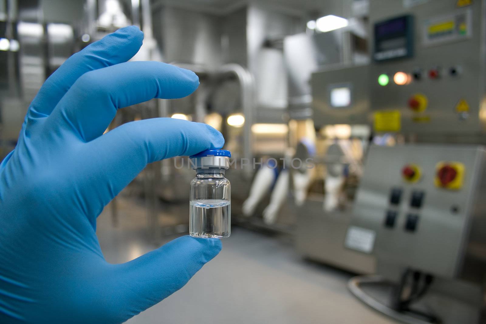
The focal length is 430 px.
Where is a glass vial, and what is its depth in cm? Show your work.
Position in the image: (210, 195)
Endpoints: (208, 237), (211, 149)
Span in pixels = √((211 − 208)² + (237 − 149)²) = 88 px
Physical span ≈ 4.0 cm
Depth = focal length × physical span ÷ span in pixels = 430 × 4.0 ÷ 88 = 19.5 cm
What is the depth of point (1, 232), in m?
0.17
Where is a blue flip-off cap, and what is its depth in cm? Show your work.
Position in the image: (213, 153)
Endpoints: (189, 157), (231, 152)
Span in pixels = √((231 − 189)² + (157 − 152)²) = 42 px
Physical span ≈ 1.8 cm
Depth = focal length × physical span ÷ span in pixels = 430 × 1.8 ÷ 42 = 18.4 cm
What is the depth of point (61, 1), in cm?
27.7
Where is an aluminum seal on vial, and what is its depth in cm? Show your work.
Position in the image: (211, 159)
Endpoints: (190, 161), (230, 157)
Span in pixels = √((230 − 190)² + (161 − 157)²) = 40 px
Physical span ≈ 1.7 cm
Depth = focal length × physical span ÷ span in pixels = 430 × 1.7 ÷ 40 = 18.3 cm
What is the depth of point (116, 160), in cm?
17.0
